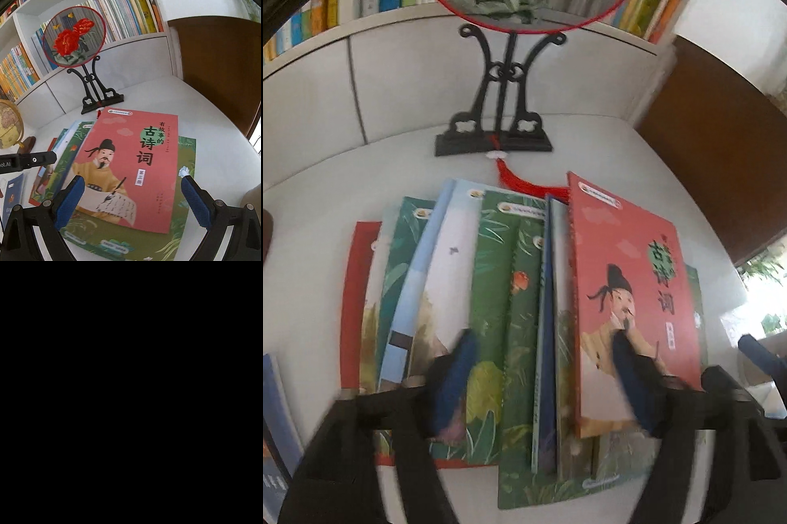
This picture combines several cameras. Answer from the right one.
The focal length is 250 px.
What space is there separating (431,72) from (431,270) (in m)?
0.261

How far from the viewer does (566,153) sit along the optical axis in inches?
13.00

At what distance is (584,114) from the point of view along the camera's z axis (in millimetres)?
400

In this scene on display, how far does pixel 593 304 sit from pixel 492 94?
0.305 meters

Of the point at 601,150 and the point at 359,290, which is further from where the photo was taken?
the point at 601,150

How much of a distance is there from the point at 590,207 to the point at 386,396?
210mm

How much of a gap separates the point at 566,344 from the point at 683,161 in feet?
1.359

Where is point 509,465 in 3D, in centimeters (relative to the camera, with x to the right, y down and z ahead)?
(-1.2, 13.0, 11.8)

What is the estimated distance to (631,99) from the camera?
39.1 centimetres

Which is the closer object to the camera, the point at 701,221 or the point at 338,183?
the point at 338,183

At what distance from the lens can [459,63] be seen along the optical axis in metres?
0.240

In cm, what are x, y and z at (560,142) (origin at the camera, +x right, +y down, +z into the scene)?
(5.1, -18.1, 34.1)

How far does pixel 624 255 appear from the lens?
0.210m

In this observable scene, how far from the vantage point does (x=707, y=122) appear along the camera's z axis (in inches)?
11.40

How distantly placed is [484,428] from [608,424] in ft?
0.273

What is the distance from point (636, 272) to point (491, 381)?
0.501ft

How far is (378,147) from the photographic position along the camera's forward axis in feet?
0.913

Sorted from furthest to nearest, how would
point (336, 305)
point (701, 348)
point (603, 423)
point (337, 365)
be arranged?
point (701, 348)
point (336, 305)
point (337, 365)
point (603, 423)

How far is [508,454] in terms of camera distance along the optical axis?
12.3 cm

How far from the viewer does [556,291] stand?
0.582ft

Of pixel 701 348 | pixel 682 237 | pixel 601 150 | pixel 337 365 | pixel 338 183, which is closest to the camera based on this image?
pixel 337 365

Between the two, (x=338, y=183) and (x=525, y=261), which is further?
(x=338, y=183)

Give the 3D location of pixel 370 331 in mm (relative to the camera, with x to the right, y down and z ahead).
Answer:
(-127, 55, 167)
